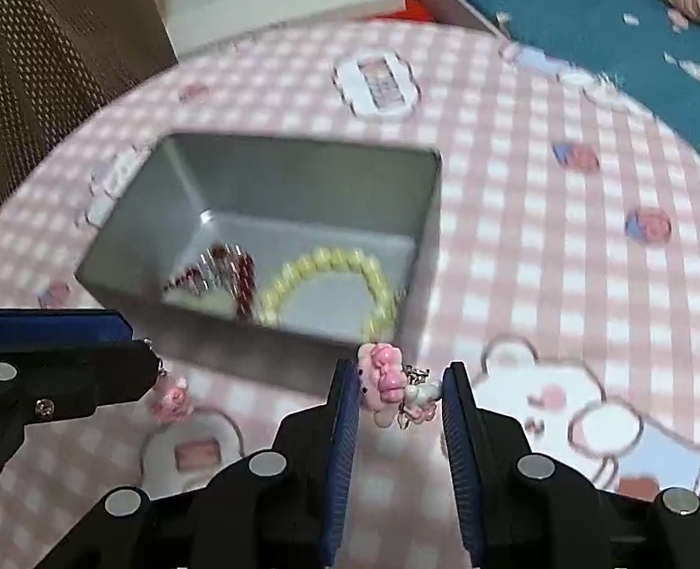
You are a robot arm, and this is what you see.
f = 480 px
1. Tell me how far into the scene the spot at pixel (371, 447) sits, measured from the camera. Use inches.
7.8 inches
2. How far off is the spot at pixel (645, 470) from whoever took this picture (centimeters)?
17.0 centimeters
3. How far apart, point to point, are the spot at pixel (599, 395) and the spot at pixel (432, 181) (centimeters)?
12.3 centimeters
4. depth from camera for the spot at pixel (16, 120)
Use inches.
22.7 inches
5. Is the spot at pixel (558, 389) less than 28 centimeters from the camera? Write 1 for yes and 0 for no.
1
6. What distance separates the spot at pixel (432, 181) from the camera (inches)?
8.0 inches
